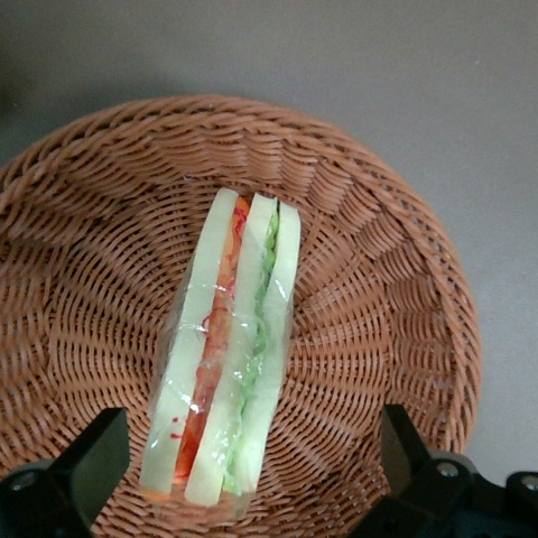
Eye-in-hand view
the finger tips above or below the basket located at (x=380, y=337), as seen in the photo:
Below.
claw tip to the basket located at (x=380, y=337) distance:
12.4 centimeters.
